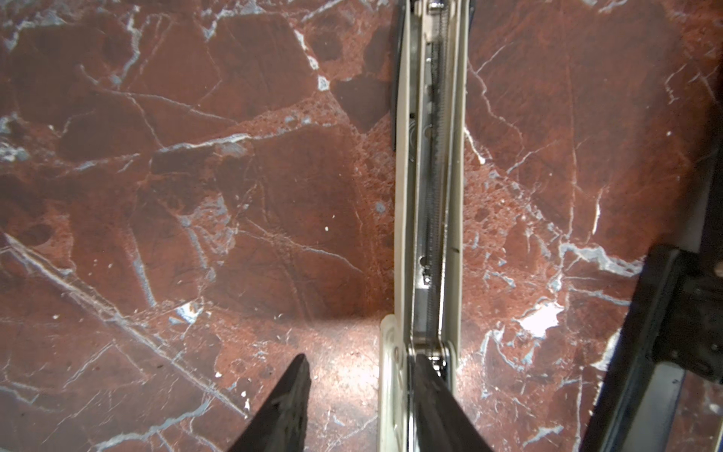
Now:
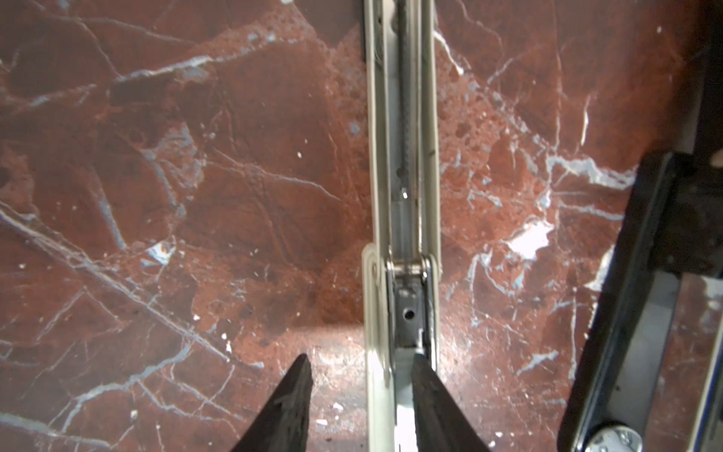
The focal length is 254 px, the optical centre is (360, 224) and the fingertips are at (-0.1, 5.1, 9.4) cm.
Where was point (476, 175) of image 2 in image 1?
[492, 256]
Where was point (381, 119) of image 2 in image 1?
[408, 204]
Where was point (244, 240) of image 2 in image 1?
[269, 305]
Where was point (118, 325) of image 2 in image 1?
[142, 377]
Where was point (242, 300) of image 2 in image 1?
[263, 360]
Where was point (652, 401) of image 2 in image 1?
out of view
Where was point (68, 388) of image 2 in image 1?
[89, 435]
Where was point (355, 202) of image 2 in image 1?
[377, 275]
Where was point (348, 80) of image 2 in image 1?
[377, 163]
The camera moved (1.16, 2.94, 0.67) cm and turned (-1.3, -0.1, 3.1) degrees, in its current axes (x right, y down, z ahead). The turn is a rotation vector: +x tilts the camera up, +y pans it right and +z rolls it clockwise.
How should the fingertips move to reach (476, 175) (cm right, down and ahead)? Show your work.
In image 1: (492, 256)
Lens distortion: small
Corrected for the turn = (492, 256) rotated by (1.3, 0.1, -3.1) degrees = (494, 243)
Disparity in y = 243 − 175 = 68 px
Pixels from centre = 243 − 224 = 19 px
Depth = (focal length × move down − pixels from centre × move ahead) ÷ disparity = (254 × 2.94 − 19 × 0.67) ÷ 68 = (746.76 − 12.73) ÷ 68 = 734.03 ÷ 68 = 10.8 cm
Right of the camera = (x − centre x) × depth ÷ focal length = (476 − 360) × 10.8 ÷ 254 = 4.9 cm
Down from the camera = (y − centre y) × depth ÷ focal length = (175 − 224) × 10.8 ÷ 254 = -2.1 cm
Offset = (right, down, depth) − fingertips = (4.9, -2.1, 10.8) − (-0.1, 5.1, 9.4) = (5.0, -7.2, 1.4) cm
Would the fingertips close on that exact spot? no
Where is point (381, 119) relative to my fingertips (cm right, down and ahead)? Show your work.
In image 1: (408, 204)
Lens distortion: small
Corrected for the turn = (408, 204) rotated by (1.3, 0.1, -3.1) degrees = (407, 196)
Disparity in y = 196 − 119 = 77 px
Pixels from centre = 196 − 224 = -28 px
Depth = (focal length × move down − pixels from centre × move ahead) ÷ disparity = (254 × 2.94 − (-28) × 0.67) ÷ 77 = (746.76 − (-18.76)) ÷ 77 = 765.52 ÷ 77 = 9.9 cm
Right of the camera ≈ 0.8 cm
Down from the camera ≈ -3.9 cm
Offset = (right, down, depth) − fingertips = (0.8, -3.9, 9.9) − (-0.1, 5.1, 9.4) = (0.9, -9.0, 0.5) cm
Would the fingertips close on that exact spot? no
